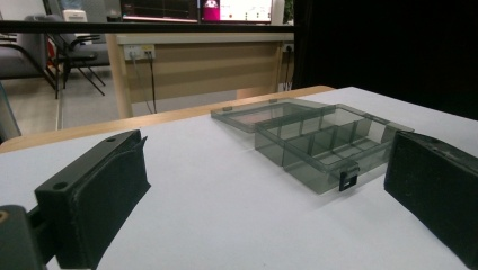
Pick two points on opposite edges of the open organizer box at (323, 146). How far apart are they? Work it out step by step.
True size ≈ 28.5 cm
Opposite edges: (223, 110), (379, 166)
Apparent size = √((379 − 223)² + (166 − 110)²) = 166 px
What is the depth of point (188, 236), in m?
0.220
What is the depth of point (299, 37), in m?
1.342
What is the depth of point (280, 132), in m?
0.386
